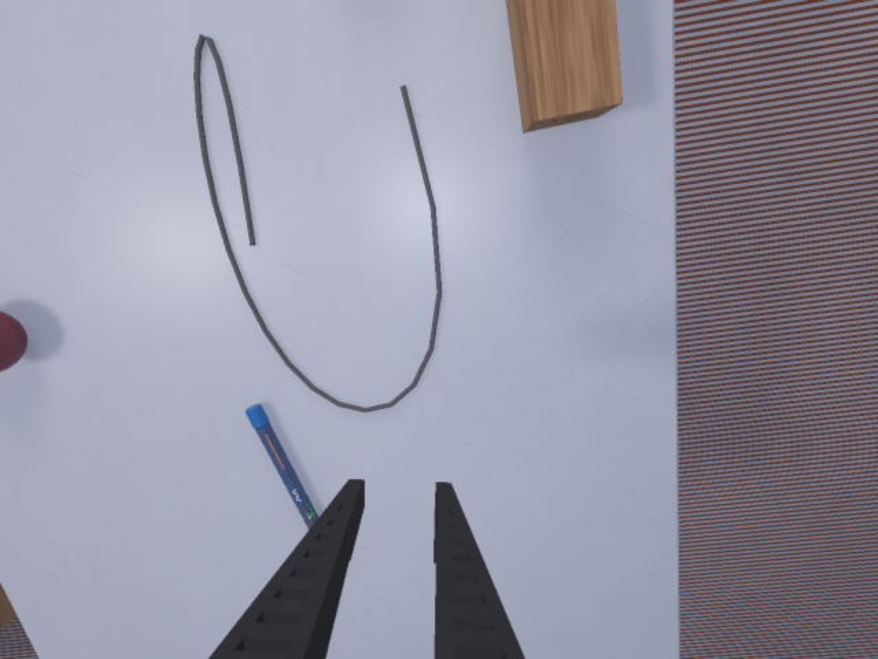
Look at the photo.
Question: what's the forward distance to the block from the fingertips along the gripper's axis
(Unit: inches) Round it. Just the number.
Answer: 4

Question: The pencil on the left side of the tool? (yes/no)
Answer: yes

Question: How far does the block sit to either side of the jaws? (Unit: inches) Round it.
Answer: right: 3

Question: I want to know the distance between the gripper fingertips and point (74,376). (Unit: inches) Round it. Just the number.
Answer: 11

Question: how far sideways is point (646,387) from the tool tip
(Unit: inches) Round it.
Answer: right: 6

